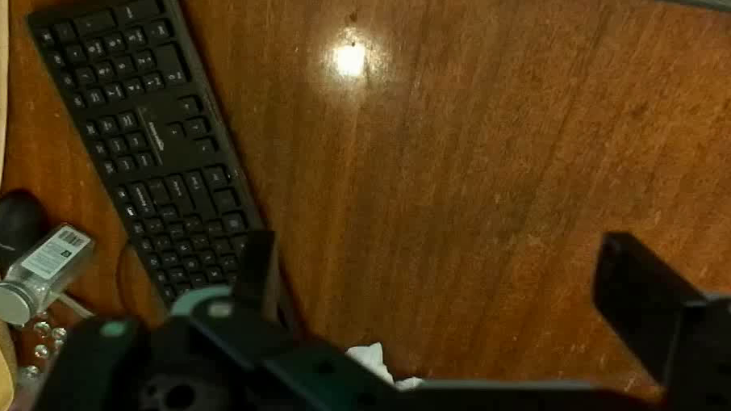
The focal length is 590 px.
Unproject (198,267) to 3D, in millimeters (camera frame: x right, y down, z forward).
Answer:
(-163, 60, 567)

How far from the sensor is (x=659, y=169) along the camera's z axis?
17.98 inches

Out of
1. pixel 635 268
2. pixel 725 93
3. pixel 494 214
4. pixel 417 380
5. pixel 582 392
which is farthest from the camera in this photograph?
pixel 417 380

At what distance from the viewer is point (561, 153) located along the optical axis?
465mm

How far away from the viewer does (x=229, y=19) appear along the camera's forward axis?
1.509 ft

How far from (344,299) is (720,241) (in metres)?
0.315

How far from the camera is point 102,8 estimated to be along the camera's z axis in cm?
45.6

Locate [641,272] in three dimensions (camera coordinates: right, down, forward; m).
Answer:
(0.064, 0.015, 0.143)

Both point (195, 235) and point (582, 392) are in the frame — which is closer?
point (582, 392)

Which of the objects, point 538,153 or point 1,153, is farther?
point 1,153

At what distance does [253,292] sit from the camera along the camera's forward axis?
0.125 metres

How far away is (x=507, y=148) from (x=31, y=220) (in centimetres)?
47.1

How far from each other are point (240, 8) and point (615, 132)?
0.298 metres

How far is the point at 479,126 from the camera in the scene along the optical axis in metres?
0.465

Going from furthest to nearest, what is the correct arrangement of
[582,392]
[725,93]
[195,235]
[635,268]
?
[195,235] → [725,93] → [635,268] → [582,392]

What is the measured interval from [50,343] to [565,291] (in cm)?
58.2

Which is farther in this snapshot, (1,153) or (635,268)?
(1,153)

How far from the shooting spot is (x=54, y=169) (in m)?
0.566

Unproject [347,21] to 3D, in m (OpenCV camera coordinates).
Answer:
(-0.014, -0.140, 0.444)

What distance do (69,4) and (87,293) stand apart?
1.063 feet

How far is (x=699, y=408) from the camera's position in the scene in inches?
3.41

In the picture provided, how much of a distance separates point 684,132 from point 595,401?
402mm

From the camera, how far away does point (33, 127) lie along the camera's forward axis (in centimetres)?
54.6
